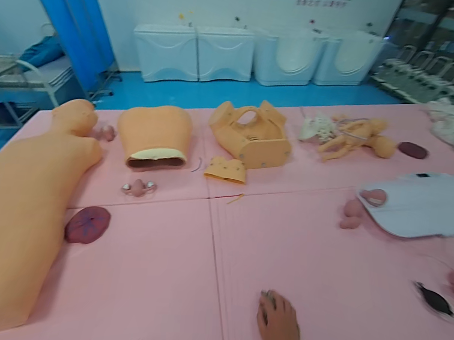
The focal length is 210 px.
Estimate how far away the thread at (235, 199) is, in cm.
87.8
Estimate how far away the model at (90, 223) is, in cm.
74.4
